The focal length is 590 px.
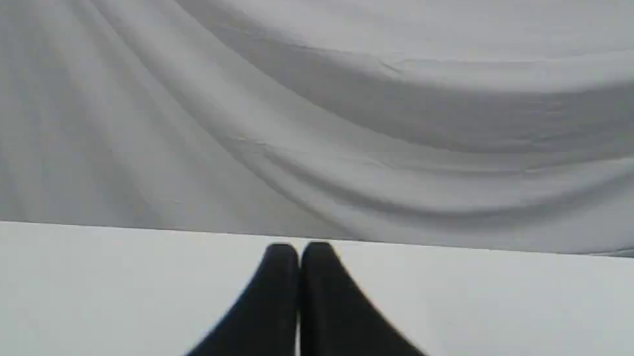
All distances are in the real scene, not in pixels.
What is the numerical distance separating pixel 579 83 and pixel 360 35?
1.460ft

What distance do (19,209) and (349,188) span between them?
0.849m

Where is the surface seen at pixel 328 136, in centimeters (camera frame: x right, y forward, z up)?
(2.6, 132.1, 9.3)

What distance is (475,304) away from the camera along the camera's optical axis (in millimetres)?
612

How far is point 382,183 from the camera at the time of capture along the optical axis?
4.424ft

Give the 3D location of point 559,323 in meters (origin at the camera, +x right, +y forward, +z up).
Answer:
(0.233, 0.591, -0.140)

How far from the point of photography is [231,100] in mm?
1320

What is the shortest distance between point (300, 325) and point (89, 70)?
1.380 meters

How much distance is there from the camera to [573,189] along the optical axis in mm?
1333

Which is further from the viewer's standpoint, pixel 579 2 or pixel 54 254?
pixel 579 2

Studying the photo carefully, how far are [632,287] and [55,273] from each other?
0.618m

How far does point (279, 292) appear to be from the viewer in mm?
94

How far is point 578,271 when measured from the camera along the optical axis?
2.289ft

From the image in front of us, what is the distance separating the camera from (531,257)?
0.722 metres

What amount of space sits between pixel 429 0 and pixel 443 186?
41.2 centimetres

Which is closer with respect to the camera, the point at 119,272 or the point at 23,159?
the point at 119,272

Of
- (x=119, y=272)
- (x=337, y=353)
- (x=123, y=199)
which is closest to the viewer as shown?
(x=337, y=353)

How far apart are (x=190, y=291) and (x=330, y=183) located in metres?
0.786

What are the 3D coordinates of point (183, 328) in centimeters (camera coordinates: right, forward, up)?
(-12.0, 53.7, -13.6)

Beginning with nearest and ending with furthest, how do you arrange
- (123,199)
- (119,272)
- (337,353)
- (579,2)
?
(337,353)
(119,272)
(579,2)
(123,199)

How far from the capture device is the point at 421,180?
1339 millimetres

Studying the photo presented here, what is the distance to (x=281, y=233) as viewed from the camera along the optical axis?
1.421 metres
